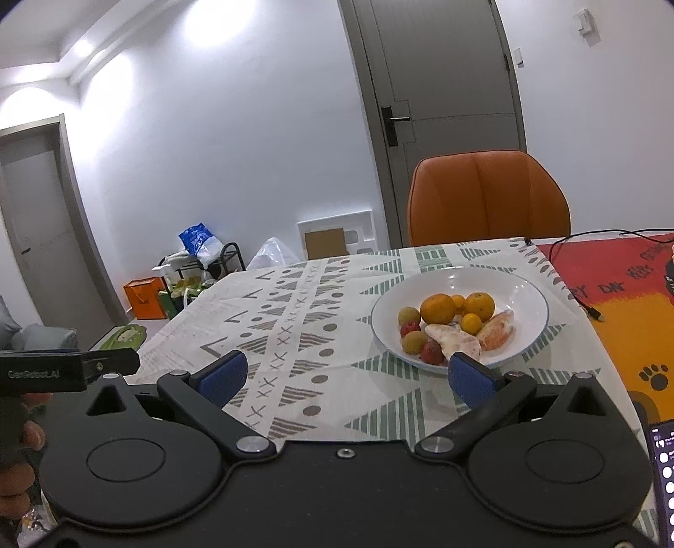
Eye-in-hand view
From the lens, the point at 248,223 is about 6.5 feet away.
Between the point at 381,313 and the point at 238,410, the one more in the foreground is the point at 238,410.
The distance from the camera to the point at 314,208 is 6.1 feet.
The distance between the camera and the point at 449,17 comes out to 4.0 feet.
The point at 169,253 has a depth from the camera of 7.1 feet.
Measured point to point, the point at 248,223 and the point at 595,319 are 6.4 feet apart.
